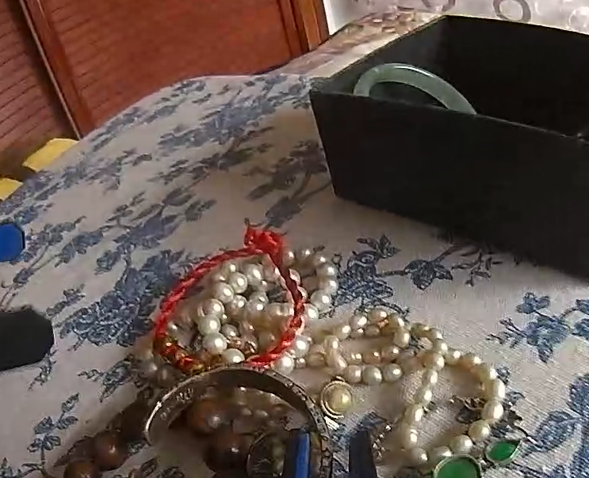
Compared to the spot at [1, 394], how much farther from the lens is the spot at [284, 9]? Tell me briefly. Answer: The range offset of the spot at [284, 9] beyond the spot at [1, 394] is 1.111 m.
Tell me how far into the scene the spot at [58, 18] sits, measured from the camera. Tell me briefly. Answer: The camera sees the spot at [58, 18] at a depth of 0.795 m.
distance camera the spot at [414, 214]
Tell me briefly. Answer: The distance from the camera to the spot at [414, 214] is 0.200 m.
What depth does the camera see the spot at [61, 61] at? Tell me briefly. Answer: The depth of the spot at [61, 61] is 0.828 m.
